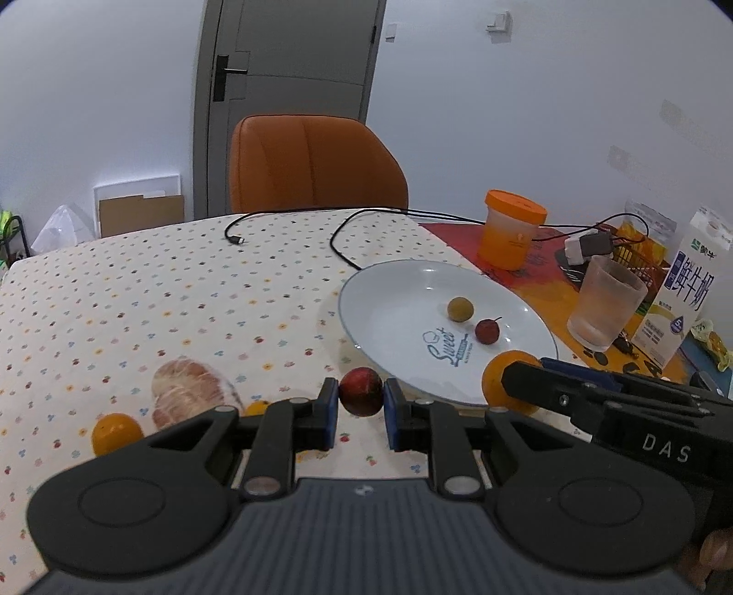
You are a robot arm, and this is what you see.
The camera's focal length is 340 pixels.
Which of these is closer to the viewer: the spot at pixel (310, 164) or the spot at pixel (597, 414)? The spot at pixel (597, 414)
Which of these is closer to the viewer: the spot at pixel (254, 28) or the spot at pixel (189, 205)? The spot at pixel (254, 28)
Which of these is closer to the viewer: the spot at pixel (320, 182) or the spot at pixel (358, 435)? The spot at pixel (358, 435)
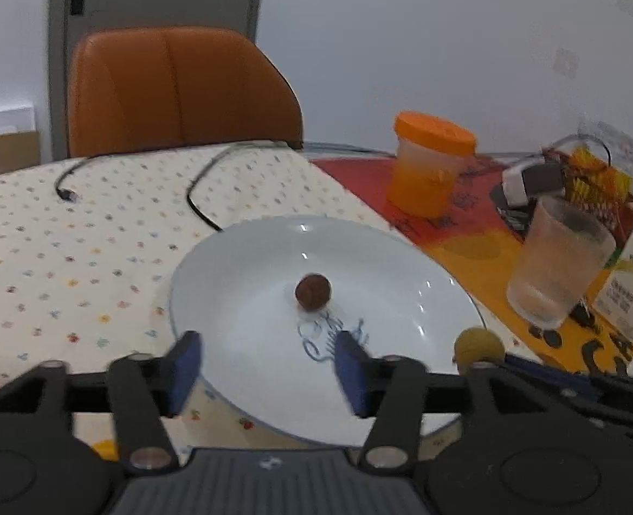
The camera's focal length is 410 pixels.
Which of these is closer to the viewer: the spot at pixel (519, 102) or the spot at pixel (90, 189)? The spot at pixel (90, 189)
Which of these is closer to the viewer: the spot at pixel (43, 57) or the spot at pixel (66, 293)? The spot at pixel (66, 293)
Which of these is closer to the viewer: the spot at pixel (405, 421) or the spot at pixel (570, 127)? The spot at pixel (405, 421)
